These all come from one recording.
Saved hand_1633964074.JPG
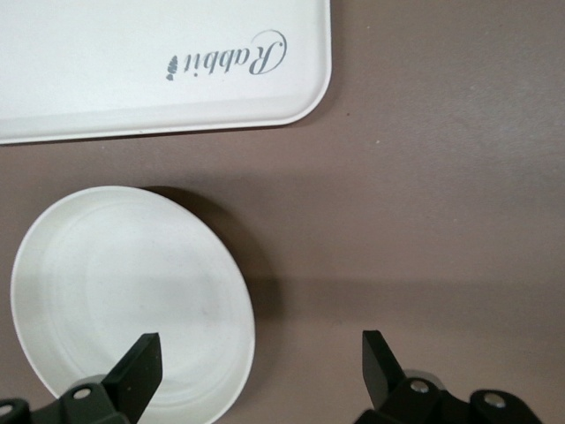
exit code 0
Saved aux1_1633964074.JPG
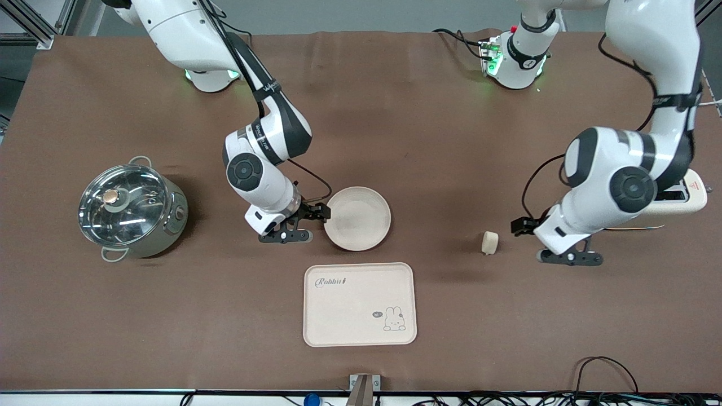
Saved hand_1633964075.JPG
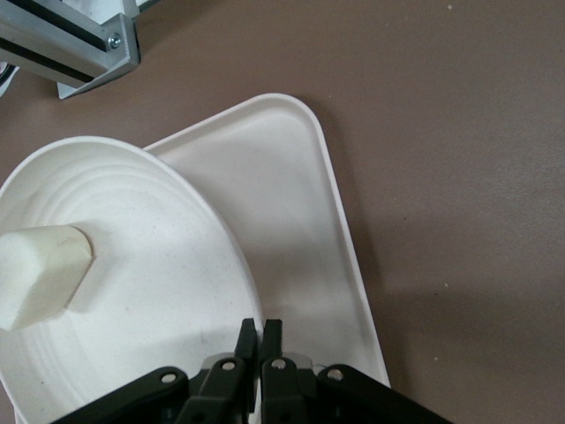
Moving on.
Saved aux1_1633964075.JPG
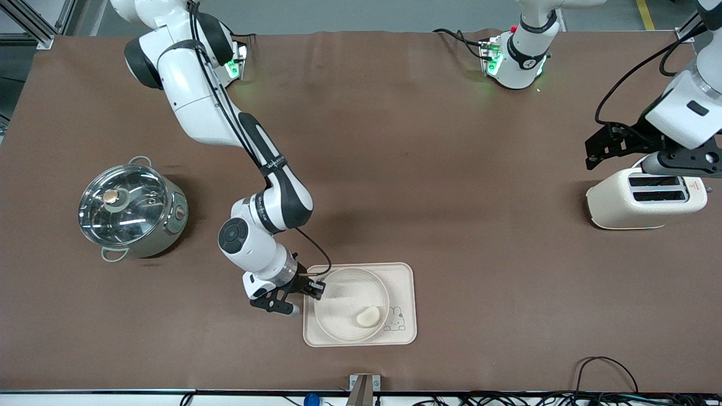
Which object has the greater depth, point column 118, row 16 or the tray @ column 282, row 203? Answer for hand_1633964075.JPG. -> point column 118, row 16
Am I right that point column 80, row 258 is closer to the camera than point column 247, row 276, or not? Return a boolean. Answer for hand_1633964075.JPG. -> false
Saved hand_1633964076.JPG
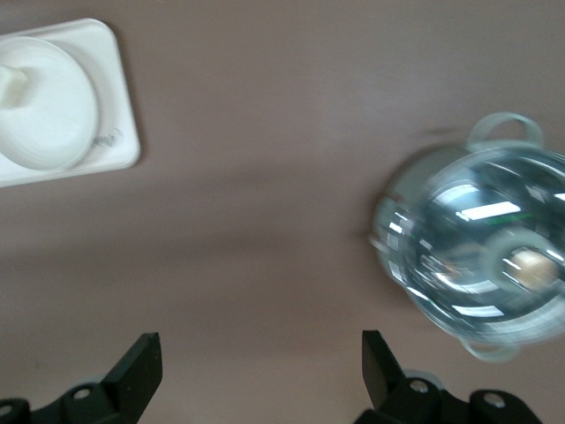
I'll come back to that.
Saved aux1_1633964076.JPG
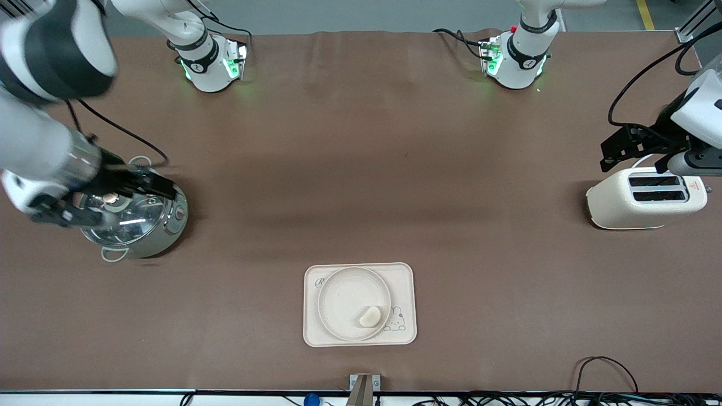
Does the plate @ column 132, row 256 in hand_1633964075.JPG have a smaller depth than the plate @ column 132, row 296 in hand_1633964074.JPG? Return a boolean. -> true
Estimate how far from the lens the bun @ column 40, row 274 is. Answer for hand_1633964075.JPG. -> ~7.7 in
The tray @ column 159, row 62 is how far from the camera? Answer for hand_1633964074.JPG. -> ~9.5 in
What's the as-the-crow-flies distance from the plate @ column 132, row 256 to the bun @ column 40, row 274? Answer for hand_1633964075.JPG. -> ~2.0 in
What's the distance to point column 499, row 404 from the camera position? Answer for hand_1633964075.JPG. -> ~6.3 in
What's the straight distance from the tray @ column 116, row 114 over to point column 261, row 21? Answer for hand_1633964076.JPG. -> ~10.4 in
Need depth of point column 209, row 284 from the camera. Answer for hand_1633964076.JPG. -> ~22.9 in
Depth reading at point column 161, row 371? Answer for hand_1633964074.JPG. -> ~5.9 in
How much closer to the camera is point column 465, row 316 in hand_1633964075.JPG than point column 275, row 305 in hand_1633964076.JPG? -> 16.2 in
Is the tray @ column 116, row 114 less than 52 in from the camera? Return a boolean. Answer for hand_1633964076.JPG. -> true
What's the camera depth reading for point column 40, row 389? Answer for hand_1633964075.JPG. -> ~8.3 in
